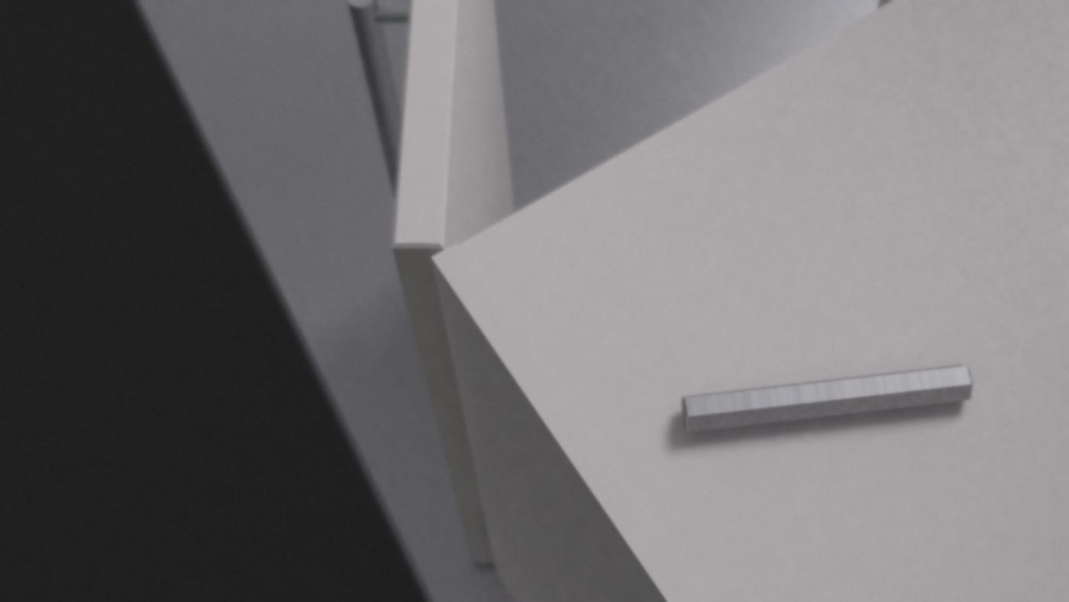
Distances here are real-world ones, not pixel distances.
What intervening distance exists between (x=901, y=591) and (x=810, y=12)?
1.609 feet

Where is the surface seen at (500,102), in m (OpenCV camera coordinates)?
(-0.014, -0.083, 0.632)

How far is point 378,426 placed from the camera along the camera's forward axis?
0.70 m

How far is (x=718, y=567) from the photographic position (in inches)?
14.29

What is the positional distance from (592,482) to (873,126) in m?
0.13

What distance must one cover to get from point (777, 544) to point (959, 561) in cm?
4.3

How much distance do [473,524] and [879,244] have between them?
0.873 ft

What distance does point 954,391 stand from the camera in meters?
0.37

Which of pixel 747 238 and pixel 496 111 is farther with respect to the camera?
pixel 496 111

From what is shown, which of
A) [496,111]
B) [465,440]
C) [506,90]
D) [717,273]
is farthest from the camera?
[506,90]

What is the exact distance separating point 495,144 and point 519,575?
0.17 meters

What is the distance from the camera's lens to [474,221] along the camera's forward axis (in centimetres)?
50.5

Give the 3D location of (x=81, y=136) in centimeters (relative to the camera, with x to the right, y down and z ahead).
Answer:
(-45.7, -16.6, 152.4)

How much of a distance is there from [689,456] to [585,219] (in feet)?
0.24

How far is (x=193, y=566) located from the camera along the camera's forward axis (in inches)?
51.88

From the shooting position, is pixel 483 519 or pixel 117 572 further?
pixel 117 572

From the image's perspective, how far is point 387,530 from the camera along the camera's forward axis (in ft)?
4.35

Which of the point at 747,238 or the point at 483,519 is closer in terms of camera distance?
the point at 747,238

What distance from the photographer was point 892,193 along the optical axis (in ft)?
1.34

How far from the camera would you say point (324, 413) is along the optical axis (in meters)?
1.38

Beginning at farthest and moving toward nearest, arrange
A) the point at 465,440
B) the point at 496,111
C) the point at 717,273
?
the point at 496,111, the point at 465,440, the point at 717,273

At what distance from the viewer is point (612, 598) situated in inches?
16.78

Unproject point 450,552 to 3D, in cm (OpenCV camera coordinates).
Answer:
(-3.7, 11.1, 66.9)
